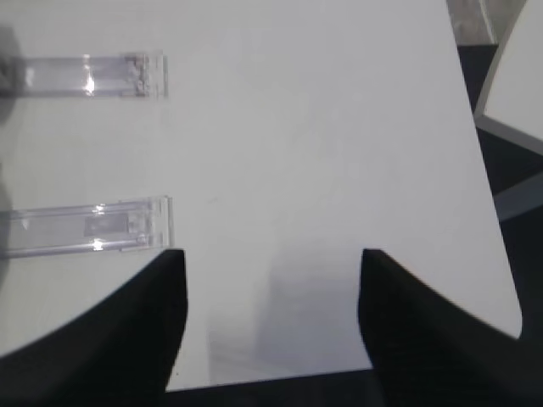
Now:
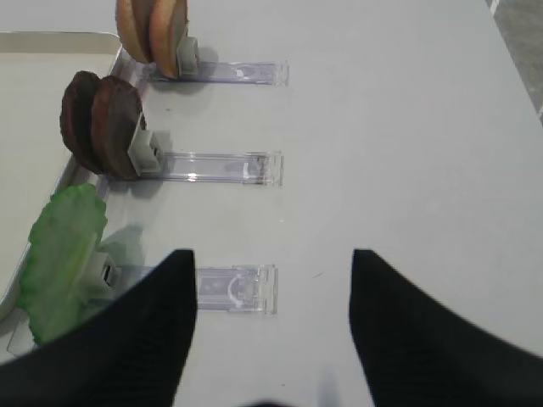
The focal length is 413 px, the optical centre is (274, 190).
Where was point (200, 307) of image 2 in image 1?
[87, 250]
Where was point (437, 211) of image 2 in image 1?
[337, 117]
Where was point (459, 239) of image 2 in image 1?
[357, 147]
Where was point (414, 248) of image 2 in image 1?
[313, 161]
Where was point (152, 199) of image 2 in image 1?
[6, 125]
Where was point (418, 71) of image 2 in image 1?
out of view
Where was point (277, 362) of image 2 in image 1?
hidden
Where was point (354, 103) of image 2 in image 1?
out of view
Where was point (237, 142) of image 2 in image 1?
[106, 39]
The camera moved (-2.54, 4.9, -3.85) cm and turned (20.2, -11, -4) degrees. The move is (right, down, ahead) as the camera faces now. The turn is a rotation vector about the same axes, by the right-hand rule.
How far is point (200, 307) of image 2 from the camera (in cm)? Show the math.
Same point in image 1: (87, 250)
Lens distortion: small
Without the rotation = (87, 250) rotated by (-20.2, 11, 4) degrees = (152, 392)
Disparity in y = 392 - 307 = 85 px
Pixels from centre = 392 - 190 = 202 px
Depth = (focal length * move down - pixels from centre * move ahead) / disparity = (413 * 4.9 - 202 * (-3.85)) / 85 = (2023.7 - (-777.7)) / 85 = 2801.4 / 85 = 33.0 cm
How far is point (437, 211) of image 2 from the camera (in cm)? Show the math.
Same point in image 1: (337, 117)
Lens distortion: small
Without the rotation = (337, 117) rotated by (-20.2, 11, 4) degrees = (423, 272)
Disparity in y = 272 - 211 = 61 px
Pixels from centre = 272 - 190 = 82 px
Depth = (focal length * move down - pixels from centre * move ahead) / disparity = (413 * 4.9 - 82 * (-3.85)) / 61 = (2023.7 - (-315.7)) / 61 = 2339.4 / 61 = 38.4 cm
